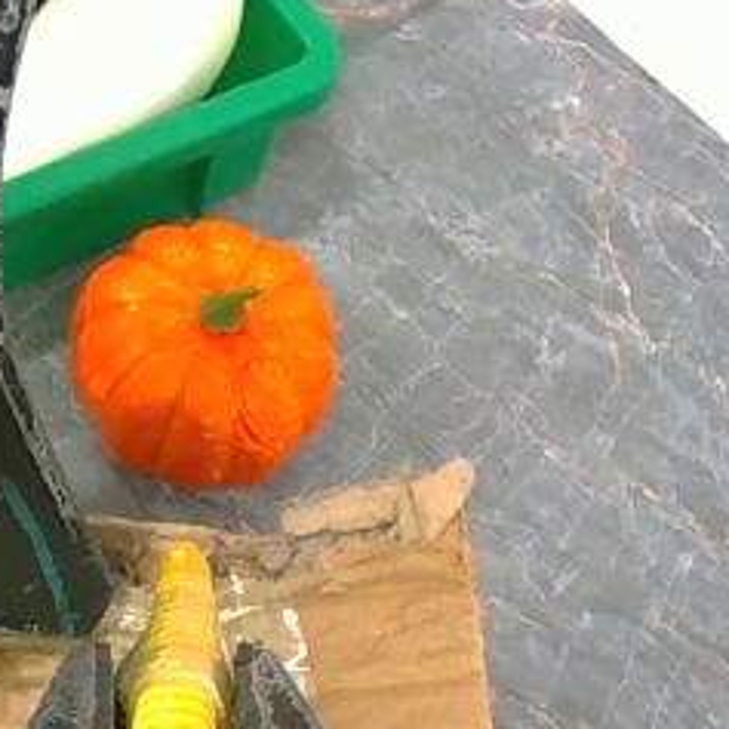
**From this photo, how wide is the small orange pumpkin located at <204, 330>? Report lengths in mm. A rough figure will do. Answer in a sentence.**
The width across the small orange pumpkin located at <204, 330> works out to 75 mm.

**How far away from the viewer does the small orange pumpkin located at <204, 330> sit? Report lengths in mm. A rough figure will do. Answer in a sentence.**
The distance between the lens and the small orange pumpkin located at <204, 330> is 334 mm.

